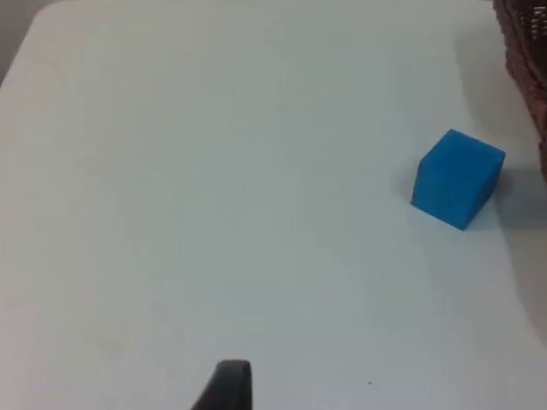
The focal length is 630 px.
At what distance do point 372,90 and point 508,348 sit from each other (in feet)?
0.975

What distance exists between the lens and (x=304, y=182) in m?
0.551

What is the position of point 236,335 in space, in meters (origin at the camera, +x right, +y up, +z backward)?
(-0.027, -0.094, -0.450)

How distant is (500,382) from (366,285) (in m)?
0.113

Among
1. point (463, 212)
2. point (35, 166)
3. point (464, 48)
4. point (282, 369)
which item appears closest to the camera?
point (282, 369)

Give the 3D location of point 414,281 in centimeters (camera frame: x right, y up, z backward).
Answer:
(10.6, -5.8, -47.6)

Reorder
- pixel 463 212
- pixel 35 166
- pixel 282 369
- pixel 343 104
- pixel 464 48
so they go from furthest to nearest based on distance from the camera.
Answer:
1. pixel 464 48
2. pixel 343 104
3. pixel 35 166
4. pixel 463 212
5. pixel 282 369

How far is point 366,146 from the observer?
22.76 inches

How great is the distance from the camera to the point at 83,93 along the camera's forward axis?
0.647m

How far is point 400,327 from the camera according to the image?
1.478ft

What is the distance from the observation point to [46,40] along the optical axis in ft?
2.344

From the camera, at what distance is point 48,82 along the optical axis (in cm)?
66.2

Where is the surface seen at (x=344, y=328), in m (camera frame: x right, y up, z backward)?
(0.051, -0.088, -0.451)

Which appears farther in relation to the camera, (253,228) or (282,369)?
(253,228)

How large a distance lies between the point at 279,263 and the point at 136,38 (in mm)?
353

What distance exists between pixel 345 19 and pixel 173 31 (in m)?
0.193

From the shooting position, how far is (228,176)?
0.559 m

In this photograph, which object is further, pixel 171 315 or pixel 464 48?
pixel 464 48

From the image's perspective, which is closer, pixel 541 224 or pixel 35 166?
pixel 541 224

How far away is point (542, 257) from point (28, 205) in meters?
0.421

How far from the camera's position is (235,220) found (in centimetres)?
52.4

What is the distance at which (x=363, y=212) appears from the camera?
52.5 cm

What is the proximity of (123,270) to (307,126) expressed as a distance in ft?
0.733
